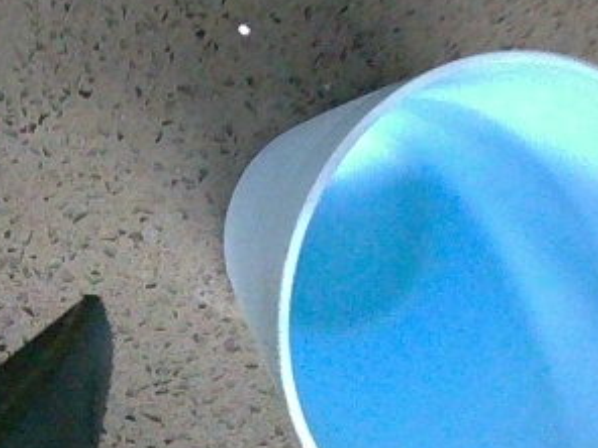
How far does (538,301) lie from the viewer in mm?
162

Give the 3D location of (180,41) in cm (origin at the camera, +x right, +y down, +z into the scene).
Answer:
(-2.7, -4.2, 18.4)

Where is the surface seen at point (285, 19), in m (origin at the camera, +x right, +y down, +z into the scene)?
(-0.003, -0.049, 0.191)

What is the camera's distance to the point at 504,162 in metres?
0.171

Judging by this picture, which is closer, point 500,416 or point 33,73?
point 500,416

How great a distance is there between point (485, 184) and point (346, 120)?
74 millimetres

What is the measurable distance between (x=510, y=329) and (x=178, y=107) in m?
0.088

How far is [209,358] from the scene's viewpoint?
19.2cm

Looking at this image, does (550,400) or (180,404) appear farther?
(180,404)

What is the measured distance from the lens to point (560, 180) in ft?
0.501

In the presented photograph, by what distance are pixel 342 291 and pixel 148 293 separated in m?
0.046

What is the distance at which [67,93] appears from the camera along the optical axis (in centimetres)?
17.8

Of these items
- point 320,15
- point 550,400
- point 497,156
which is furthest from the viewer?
point 320,15

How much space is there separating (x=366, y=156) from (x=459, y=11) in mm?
46

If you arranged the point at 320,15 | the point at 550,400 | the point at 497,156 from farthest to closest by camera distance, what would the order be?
the point at 320,15, the point at 497,156, the point at 550,400

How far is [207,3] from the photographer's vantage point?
0.185 metres

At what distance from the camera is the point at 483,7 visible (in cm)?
20.5

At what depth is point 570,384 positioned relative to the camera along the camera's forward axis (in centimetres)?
14.4

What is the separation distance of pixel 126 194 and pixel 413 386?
7.6 cm

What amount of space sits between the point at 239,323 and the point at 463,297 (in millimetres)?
53

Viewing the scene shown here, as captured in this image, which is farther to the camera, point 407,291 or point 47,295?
point 407,291

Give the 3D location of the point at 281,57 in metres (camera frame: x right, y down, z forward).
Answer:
(-0.004, -0.040, 0.192)

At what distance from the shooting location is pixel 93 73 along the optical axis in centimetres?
17.9
